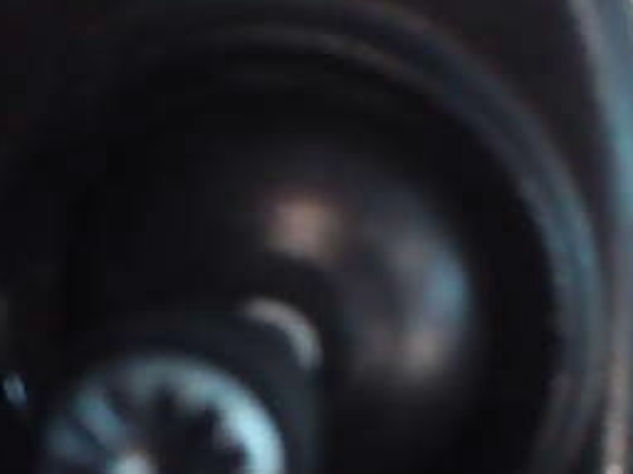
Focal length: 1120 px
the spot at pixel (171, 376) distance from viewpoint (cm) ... 6
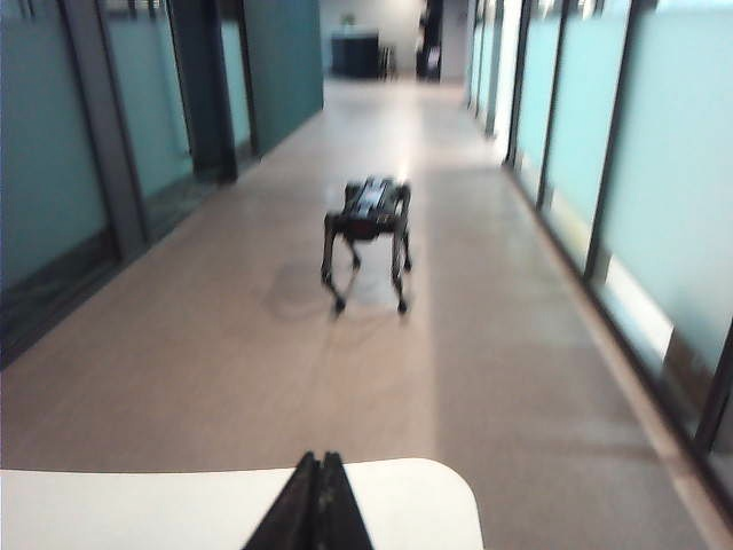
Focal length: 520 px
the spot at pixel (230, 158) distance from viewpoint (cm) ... 439
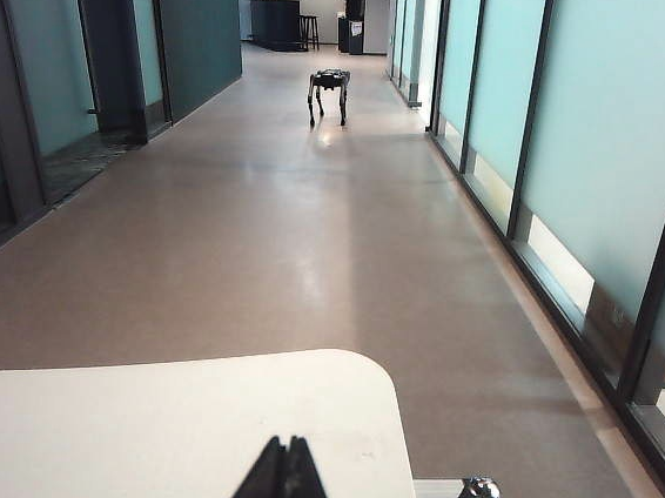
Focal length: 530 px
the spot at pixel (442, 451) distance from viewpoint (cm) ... 135
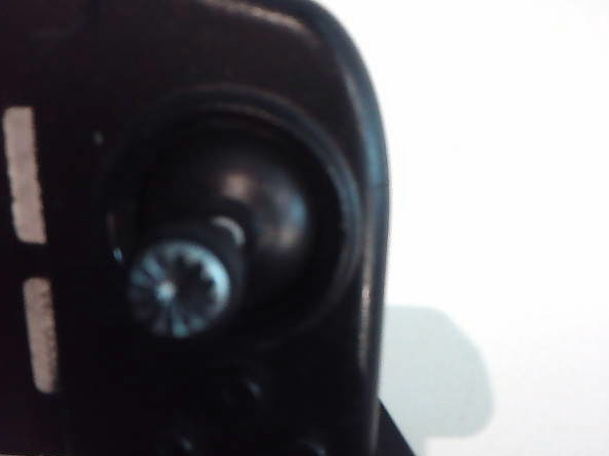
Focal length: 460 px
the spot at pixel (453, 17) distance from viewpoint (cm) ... 9
